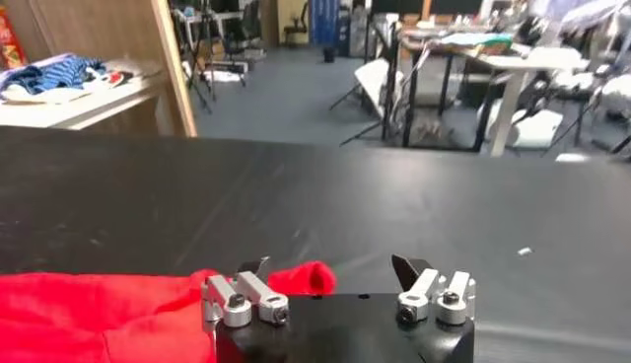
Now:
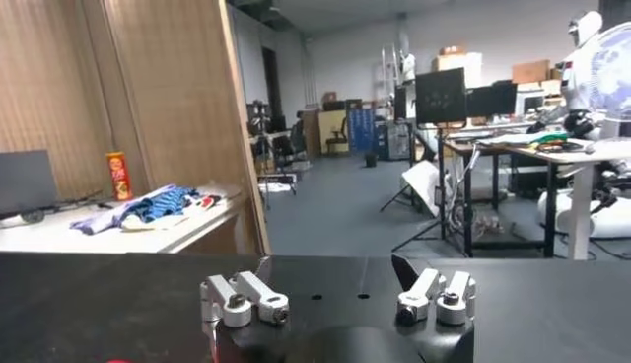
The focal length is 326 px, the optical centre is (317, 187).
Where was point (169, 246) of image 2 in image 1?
[63, 122]
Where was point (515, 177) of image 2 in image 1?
[465, 84]
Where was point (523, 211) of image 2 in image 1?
[464, 119]
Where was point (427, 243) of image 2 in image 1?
[368, 142]
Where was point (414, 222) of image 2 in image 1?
[360, 122]
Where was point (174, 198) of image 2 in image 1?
[69, 69]
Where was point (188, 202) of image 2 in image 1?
[91, 76]
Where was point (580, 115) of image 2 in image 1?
[534, 22]
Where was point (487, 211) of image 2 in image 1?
[431, 116]
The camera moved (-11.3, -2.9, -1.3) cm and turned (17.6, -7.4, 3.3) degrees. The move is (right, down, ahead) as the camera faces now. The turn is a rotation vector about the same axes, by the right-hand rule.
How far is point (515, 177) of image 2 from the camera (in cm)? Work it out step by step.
Same point in image 1: (465, 84)
Lens distortion: small
Corrected for the turn = (465, 84) rotated by (-17.6, 7.4, -3.3) degrees = (506, 175)
Disparity in x = 506 - 515 = -9 px, too small to triangulate
Depth by eye ~ 349.6 cm
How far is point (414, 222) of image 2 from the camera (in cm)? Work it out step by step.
Same point in image 1: (360, 122)
Lens distortion: small
Corrected for the turn = (360, 122) rotated by (-17.6, 7.4, -3.3) degrees = (402, 219)
Disparity in x = 402 - 414 = -12 px
Pixels from centre = 402 - 317 = 85 px
Depth = (focal length * move right - pixels from centre * move ahead) / disparity = (326 * (-11.3) - 85 * (-1.3)) / (-12) = (-3683.8 - (-110.5)) / (-12) = -3573.3 / (-12) = 297.8 cm
